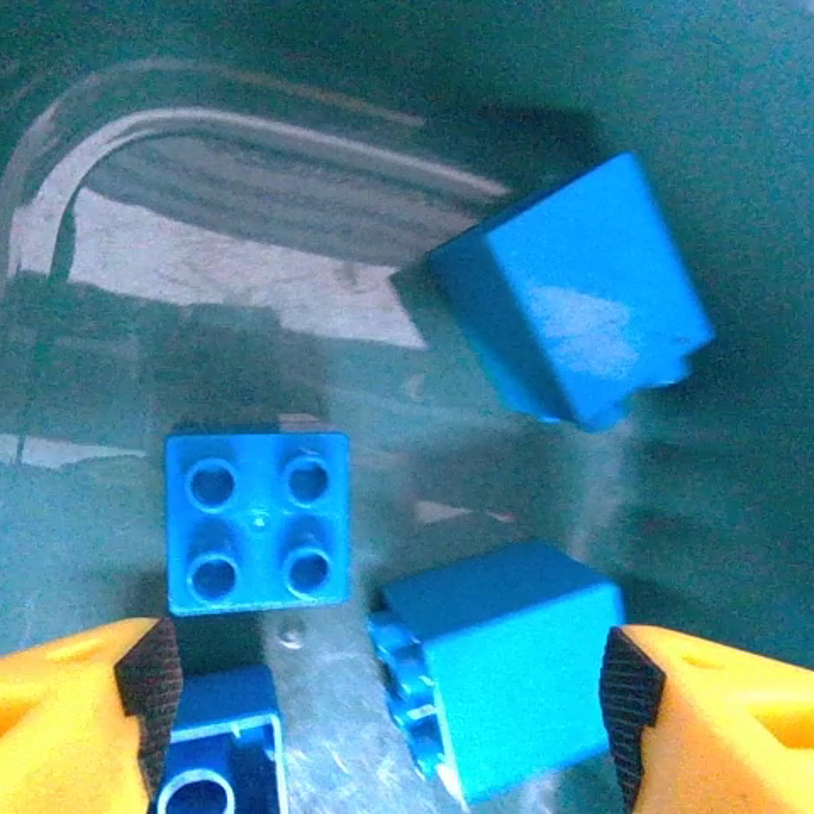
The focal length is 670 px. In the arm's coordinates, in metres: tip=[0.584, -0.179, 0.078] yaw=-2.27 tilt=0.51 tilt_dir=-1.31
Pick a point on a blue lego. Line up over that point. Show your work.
Blue lego: at (489, 643)
Going straight down, the gripper lands at: (343, 594)
Gap right in the picture ≈ 0.024 m
Gap up in the picture ≈ -0.008 m
Picture right, in the arm's axes = (cos(yaw), sin(yaw)) = (cos(-2.27), sin(-2.27)) = (-0.644, -0.765)
Picture up, in the arm's axes = (-sin(yaw), cos(yaw)) = (0.765, -0.644)
Move = gap right · picture right + gap up · picture up = 0.024 · (-0.644, -0.765) + (-0.008) · (0.765, -0.644) = (-0.022, -0.013) m
New position = tip + move = (0.584, -0.179) + (-0.022, -0.013) = (0.562, -0.192) m
Length of the move = √((-0.022)² + (-0.013)²) = 0.026 m
Already lined up (within 0.02 m)? 0.026 ≥ 0.02, so no
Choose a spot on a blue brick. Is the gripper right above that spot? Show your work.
Blue brick: at (255, 501)
Going straight down, the gripper lands at: (343, 594)
Gap right in the picture ≈ -0.015 m
Gap up in the picture ≈ 0.018 m
Picture right, in the arm's axes = (cos(yaw), sin(yaw)) = (cos(-2.27), sin(-2.27)) = (-0.644, -0.765)
Picture up, in the arm's axes = (-sin(yaw), cos(yaw)) = (0.765, -0.644)
Move = gap right · picture right + gap up · picture up = -0.015 · (-0.644, -0.765) + 0.018 · (0.765, -0.644) = (0.023, 0.000) m
New position = tip + move = (0.584, -0.179) + (0.023, 0.000) = (0.607, -0.179) m
Length of the move = √(0.023² + 0.000²) = 0.023 m
Lined up (within 0.02 m)? 0.023 ≥ 0.02, so no
